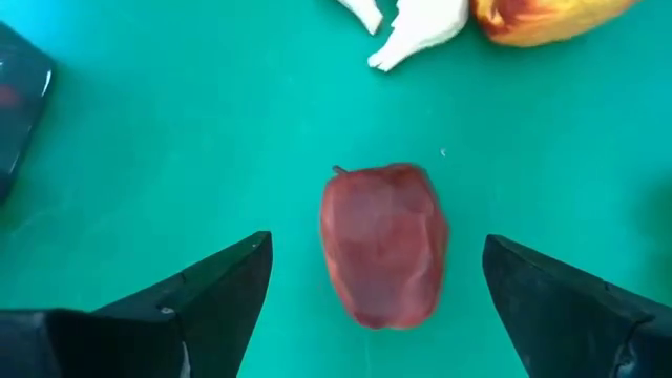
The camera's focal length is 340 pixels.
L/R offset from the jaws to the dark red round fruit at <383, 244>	1.0 cm right
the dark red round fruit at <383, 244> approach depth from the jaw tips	3.8 cm
